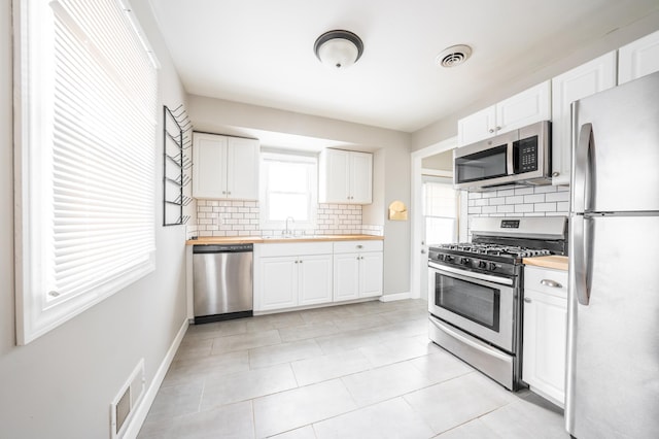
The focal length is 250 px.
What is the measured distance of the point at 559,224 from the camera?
1.98 meters

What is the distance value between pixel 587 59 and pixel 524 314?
199 centimetres

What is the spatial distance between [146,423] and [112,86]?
1789 millimetres

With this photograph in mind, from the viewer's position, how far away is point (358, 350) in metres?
2.22

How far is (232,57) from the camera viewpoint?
210cm

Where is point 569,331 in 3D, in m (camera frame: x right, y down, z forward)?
(1.28, 0.60, 1.31)

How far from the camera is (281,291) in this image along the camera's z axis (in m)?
3.03

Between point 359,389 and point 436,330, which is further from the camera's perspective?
point 436,330

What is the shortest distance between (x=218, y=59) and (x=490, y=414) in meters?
3.30

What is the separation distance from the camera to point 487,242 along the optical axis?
8.28 feet

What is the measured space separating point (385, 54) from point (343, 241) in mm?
2132

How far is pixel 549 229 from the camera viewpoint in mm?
2033

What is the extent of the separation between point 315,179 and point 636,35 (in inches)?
127

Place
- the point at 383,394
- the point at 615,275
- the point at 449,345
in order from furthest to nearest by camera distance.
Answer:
1. the point at 449,345
2. the point at 383,394
3. the point at 615,275

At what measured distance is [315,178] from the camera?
151 inches

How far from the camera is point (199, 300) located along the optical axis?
8.98 feet

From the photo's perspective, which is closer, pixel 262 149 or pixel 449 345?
pixel 449 345

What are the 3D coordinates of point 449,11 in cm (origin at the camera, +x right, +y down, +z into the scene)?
(78, -136, 161)

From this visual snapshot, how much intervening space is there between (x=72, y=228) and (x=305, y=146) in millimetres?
2988

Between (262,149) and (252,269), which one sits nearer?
(252,269)

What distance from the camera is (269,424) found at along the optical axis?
142cm

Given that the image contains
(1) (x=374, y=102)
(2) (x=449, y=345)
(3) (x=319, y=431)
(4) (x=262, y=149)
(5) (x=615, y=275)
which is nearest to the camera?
(5) (x=615, y=275)

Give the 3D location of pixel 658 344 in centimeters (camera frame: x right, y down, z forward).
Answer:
(138, 53, 103)
